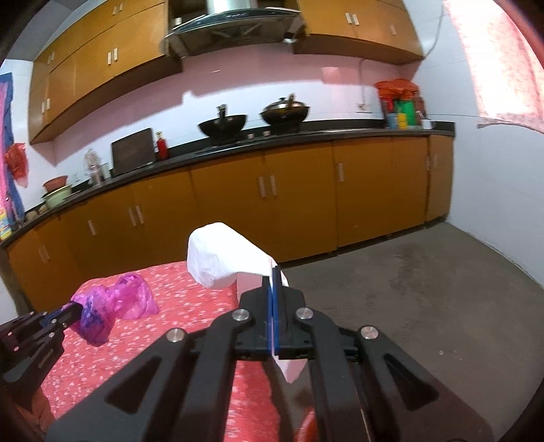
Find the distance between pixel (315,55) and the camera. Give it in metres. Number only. 1.279
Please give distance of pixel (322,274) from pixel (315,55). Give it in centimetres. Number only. 166.8
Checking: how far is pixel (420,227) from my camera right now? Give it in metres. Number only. 1.379
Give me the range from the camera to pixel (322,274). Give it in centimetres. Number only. 116.8
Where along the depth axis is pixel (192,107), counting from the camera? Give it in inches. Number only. 52.2
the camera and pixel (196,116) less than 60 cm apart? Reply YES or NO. NO
